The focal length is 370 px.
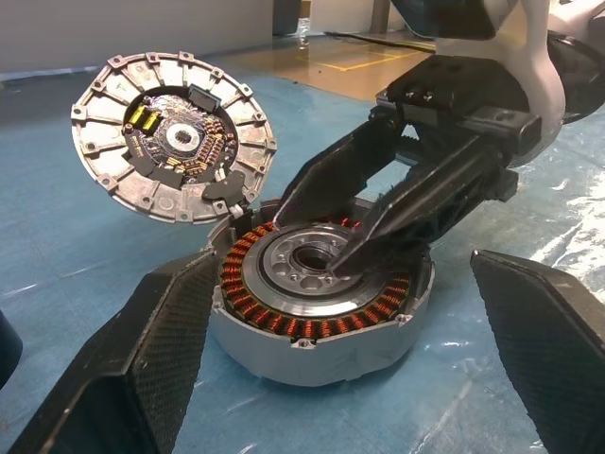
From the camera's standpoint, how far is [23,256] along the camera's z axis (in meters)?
0.20

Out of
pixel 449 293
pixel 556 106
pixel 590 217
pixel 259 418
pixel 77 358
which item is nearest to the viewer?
pixel 77 358

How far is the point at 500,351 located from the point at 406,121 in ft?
0.36

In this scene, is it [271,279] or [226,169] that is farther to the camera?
[226,169]

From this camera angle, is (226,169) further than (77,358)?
Yes

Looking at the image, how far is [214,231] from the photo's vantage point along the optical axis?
15.9 cm

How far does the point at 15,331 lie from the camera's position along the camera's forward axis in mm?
154

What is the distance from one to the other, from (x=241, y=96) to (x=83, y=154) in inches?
3.27

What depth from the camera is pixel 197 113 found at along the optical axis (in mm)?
186

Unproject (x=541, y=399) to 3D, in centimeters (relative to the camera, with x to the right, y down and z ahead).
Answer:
(4.7, 3.4, 7.3)

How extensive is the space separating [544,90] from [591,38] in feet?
0.14

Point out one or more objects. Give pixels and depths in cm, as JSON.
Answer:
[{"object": "motor housing", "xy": [313, 326], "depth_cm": 12.6}]

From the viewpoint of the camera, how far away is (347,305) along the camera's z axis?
0.433 feet

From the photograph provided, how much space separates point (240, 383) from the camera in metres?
0.14

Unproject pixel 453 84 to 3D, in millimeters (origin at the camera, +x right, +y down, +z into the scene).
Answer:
(59, -58, 147)

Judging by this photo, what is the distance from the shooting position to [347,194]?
17.0cm

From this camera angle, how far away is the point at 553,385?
0.227 feet

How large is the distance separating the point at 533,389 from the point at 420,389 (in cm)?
6.4
